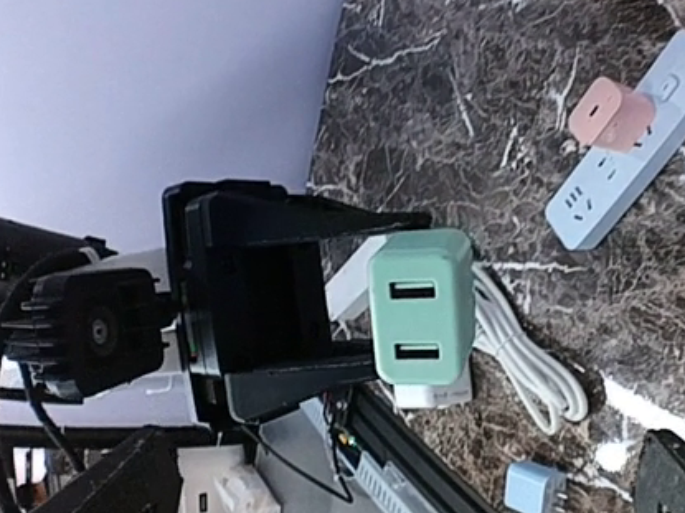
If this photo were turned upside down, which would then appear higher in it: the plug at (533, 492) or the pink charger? The plug
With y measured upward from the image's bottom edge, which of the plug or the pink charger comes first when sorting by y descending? The pink charger
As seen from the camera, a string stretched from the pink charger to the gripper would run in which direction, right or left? Left
